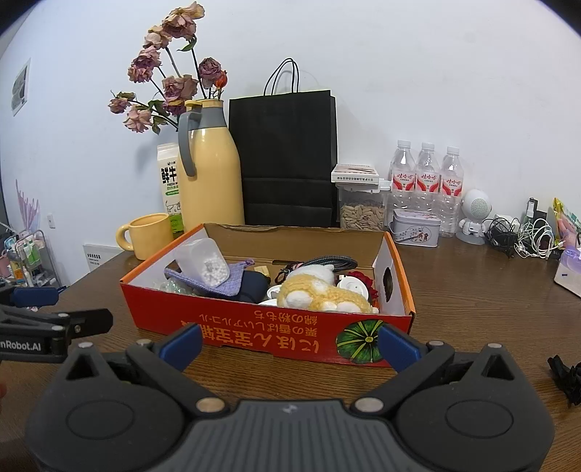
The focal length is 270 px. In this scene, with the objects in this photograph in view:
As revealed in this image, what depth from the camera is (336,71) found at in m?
0.55

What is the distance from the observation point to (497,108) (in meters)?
0.46

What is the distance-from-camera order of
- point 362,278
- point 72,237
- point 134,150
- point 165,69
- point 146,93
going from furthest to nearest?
point 72,237
point 134,150
point 146,93
point 165,69
point 362,278

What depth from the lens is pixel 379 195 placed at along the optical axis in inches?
20.77

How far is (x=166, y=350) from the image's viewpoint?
90 millimetres

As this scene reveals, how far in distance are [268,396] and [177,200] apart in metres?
0.56

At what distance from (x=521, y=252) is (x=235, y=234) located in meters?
0.69

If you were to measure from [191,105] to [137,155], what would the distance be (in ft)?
1.68

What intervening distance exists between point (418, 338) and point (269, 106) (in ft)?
1.79

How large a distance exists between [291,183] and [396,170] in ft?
0.83

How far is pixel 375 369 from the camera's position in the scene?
25.1 centimetres

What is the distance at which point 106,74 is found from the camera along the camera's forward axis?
677 mm

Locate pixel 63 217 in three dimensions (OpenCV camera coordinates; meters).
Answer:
(-1.249, -0.245, 1.073)

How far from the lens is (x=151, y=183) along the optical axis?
829 millimetres

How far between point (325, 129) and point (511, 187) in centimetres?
53.2

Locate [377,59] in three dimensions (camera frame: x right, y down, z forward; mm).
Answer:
(213, -503, 502)

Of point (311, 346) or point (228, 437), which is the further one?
point (311, 346)

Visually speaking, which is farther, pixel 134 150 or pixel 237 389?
pixel 134 150

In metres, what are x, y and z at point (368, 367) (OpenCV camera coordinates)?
(0.080, 0.108, 0.255)

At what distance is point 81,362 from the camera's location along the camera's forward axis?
2.45 inches

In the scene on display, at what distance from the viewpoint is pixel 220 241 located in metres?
0.48

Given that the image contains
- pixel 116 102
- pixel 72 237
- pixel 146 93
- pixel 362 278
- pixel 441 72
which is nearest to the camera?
pixel 362 278

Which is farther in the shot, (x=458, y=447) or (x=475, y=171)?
(x=475, y=171)
